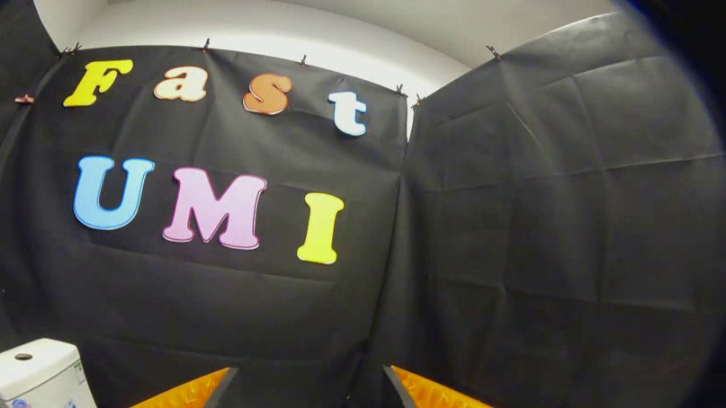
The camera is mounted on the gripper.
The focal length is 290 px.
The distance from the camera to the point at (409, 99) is 1.532 metres.
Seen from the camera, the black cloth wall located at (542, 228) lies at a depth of 0.697 metres.
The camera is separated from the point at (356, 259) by 1.173 metres.
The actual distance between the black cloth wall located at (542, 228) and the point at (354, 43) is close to 1.940 metres.
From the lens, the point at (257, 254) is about 0.995 metres away.
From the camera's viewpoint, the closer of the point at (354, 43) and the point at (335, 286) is the point at (335, 286).
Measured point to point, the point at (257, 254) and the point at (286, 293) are 0.197 metres apart.
